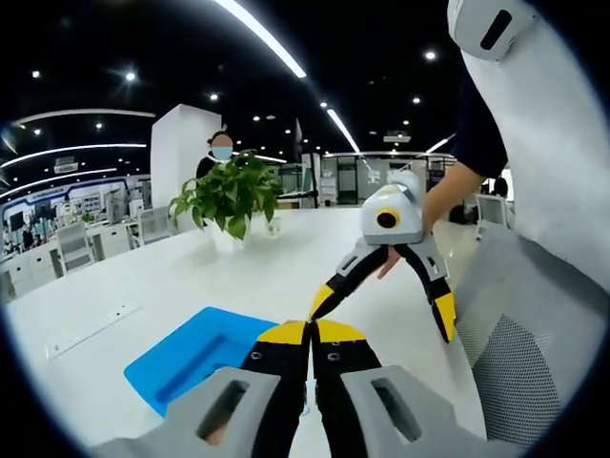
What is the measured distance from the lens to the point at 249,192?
0.585 meters

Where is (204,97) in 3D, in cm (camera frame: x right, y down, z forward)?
(-188.7, -237.4, 269.5)

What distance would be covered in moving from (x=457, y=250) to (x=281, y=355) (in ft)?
11.441

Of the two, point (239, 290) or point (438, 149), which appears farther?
point (438, 149)

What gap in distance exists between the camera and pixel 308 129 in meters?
4.725

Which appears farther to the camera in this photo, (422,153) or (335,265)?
(422,153)

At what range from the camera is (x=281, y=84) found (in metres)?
2.811

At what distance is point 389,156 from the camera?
506.9 centimetres

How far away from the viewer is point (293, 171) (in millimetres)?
5454

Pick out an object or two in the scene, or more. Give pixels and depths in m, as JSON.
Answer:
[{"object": "container", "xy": [192, 358], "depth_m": 0.189}, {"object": "potted plant", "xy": [230, 196], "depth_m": 0.511}]

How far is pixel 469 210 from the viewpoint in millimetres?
3875

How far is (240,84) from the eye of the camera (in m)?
2.603

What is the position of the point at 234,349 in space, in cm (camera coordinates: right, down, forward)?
(-10.0, 16.3, 22.4)

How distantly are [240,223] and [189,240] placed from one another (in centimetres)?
47.8

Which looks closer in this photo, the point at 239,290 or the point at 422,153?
the point at 239,290

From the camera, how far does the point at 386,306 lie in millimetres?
312

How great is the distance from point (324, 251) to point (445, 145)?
6124mm

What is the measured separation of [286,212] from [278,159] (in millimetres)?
4249
